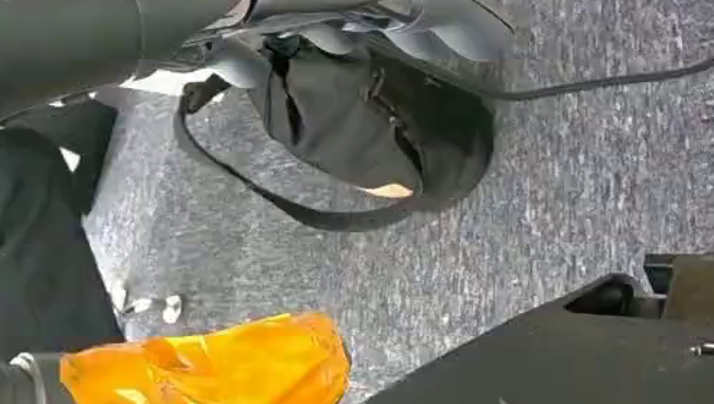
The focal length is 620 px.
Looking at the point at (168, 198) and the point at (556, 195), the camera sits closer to the point at (556, 195).
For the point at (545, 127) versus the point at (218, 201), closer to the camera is the point at (545, 127).
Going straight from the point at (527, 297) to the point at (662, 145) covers 92 mm.
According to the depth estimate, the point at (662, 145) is 280 mm from the camera.
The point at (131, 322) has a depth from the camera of 511 mm.
